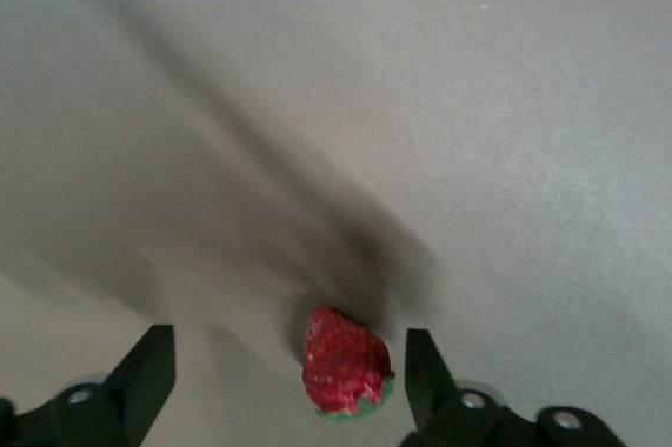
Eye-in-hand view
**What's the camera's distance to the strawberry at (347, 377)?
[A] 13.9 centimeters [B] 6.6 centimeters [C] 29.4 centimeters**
A

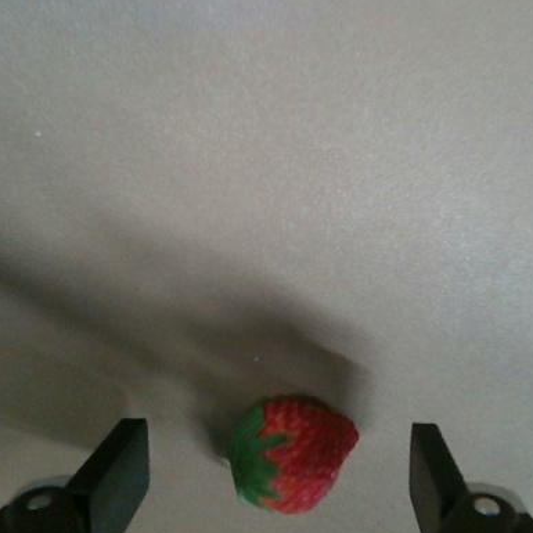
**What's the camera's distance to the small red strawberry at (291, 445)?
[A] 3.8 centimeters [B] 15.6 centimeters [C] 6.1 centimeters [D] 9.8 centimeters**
B

